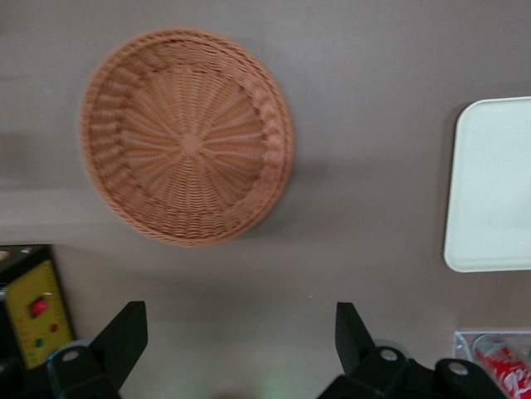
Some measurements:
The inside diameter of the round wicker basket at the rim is 11 inches.
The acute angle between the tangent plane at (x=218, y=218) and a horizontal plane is 49 deg.
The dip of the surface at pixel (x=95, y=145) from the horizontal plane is 59 deg.
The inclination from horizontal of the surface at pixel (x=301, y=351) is 0 deg.
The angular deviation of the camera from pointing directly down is 17 deg.
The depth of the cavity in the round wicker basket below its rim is 2 inches.
